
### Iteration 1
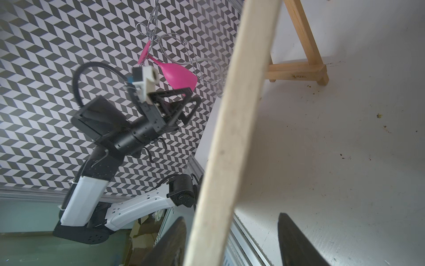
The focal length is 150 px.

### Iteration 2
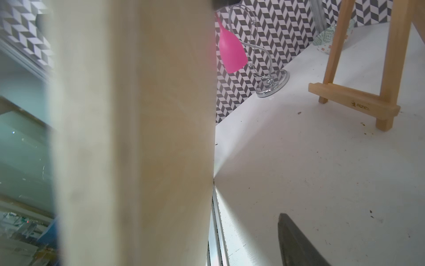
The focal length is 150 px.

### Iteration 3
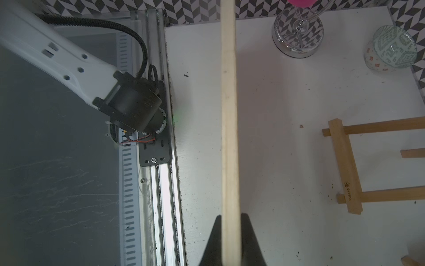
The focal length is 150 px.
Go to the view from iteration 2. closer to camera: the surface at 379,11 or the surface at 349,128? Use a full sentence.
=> Looking at the surface at 379,11 and the surface at 349,128, the camera sits closer to the surface at 349,128.
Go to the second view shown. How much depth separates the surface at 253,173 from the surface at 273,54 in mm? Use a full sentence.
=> Along the optical axis, the surface at 273,54 is offset behind the surface at 253,173 by 295 mm.
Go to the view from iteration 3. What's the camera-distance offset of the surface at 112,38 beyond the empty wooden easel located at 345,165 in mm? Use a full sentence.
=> How much farther the surface at 112,38 is than the empty wooden easel located at 345,165 from the camera: 74 mm.
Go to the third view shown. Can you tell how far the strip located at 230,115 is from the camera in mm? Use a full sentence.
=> The strip located at 230,115 appears at a camera distance of 75 mm.
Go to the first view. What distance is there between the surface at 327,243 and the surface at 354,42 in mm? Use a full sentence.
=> distance from the surface at 327,243 to the surface at 354,42 is roughly 340 mm
